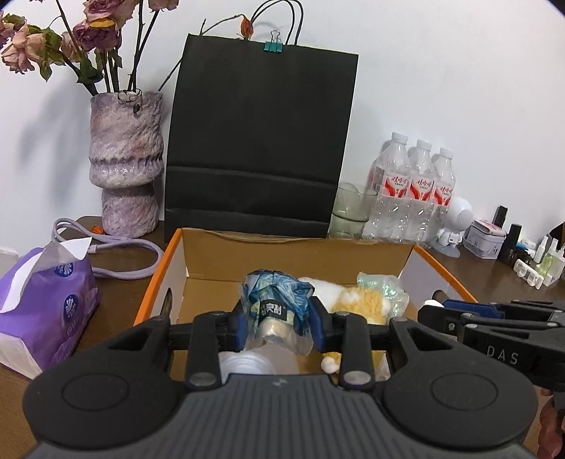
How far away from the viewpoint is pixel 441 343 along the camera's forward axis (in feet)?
0.239

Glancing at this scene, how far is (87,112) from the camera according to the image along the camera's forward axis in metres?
0.383

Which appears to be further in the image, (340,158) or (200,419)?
(340,158)

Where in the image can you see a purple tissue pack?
(46,304)

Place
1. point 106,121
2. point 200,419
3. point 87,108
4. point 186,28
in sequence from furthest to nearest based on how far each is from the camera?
point 87,108
point 186,28
point 106,121
point 200,419

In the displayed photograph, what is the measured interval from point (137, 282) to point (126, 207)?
142 millimetres

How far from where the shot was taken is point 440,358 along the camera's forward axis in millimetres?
61

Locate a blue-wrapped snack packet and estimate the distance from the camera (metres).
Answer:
(275, 300), 0.133 metres

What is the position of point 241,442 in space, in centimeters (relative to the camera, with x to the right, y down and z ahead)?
(-0.8, 3.9, 3.9)

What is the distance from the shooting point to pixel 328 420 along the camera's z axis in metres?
0.045

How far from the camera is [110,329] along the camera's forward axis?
22.3cm

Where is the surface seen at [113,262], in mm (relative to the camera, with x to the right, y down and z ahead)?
(-243, 37, 326)

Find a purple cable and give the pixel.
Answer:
[133,242]

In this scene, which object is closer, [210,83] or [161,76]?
[210,83]

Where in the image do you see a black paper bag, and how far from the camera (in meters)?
(258, 141), 0.350 meters

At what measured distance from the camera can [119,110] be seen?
0.291 metres

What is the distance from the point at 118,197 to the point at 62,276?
20.4 cm

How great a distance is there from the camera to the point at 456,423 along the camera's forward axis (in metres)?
0.036

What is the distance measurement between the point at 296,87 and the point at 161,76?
0.840 ft

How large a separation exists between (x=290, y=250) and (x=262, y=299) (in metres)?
0.194

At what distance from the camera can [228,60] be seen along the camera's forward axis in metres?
0.301
